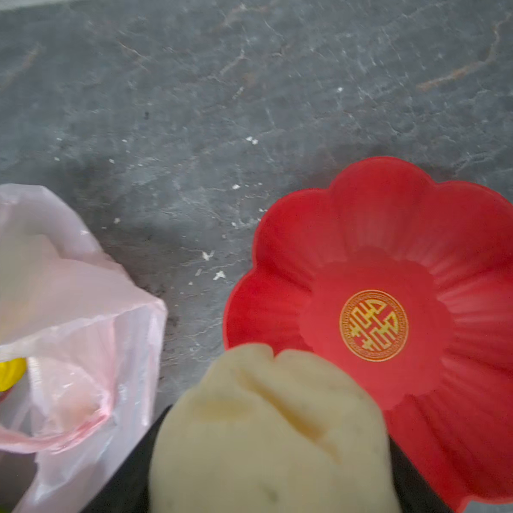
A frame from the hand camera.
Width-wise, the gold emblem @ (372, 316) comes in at 0.06m.
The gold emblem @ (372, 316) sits 0.27m from the camera.
